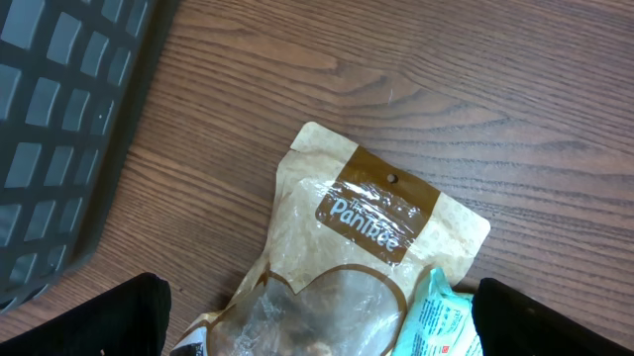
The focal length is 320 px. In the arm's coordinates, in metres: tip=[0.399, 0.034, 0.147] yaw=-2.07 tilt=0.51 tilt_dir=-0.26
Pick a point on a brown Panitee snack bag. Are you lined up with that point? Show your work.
Brown Panitee snack bag: pixel (367, 227)
Going straight down, the gripper lands at: (340, 235)
Gap right in the picture ≈ 0.018 m
Gap up in the picture ≈ 0.005 m
Picture right, in the arm's axes = (cos(yaw), sin(yaw)) = (cos(-2.07), sin(-2.07)) = (-0.479, -0.878)
Picture up, in the arm's axes = (-sin(yaw), cos(yaw)) = (0.878, -0.479)
Move = gap right × picture right + gap up × picture up = 0.018 × (-0.479, -0.878) + 0.005 × (0.878, -0.479) = (-0.004, -0.018) m
New position = tip + move = (0.399, 0.034) + (-0.004, -0.018) = (0.395, 0.016) m
Distance to move = √((-0.004)² + (-0.018)²) = 0.018 m
Lined up (within 0.02 m)? 0.018 < 0.02, so yes
